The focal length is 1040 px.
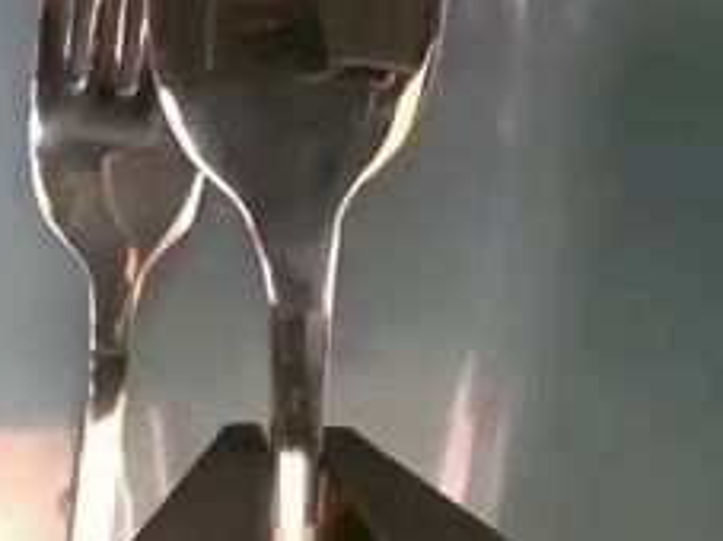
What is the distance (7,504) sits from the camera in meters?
0.141

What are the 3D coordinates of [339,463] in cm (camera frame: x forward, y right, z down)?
(9.6, -0.2, 1.8)

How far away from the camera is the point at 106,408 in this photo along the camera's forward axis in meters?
0.138

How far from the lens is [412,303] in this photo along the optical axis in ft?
0.501

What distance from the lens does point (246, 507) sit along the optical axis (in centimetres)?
8.4

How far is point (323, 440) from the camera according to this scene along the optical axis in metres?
0.101

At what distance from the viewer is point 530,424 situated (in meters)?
0.161

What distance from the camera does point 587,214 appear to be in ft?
0.523

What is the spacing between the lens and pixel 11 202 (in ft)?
0.435

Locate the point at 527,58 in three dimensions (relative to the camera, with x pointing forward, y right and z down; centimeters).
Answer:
(15.3, 2.3, -3.0)

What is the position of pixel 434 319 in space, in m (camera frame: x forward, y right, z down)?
(0.154, 0.010, 0.007)

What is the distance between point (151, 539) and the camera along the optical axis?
0.250 ft
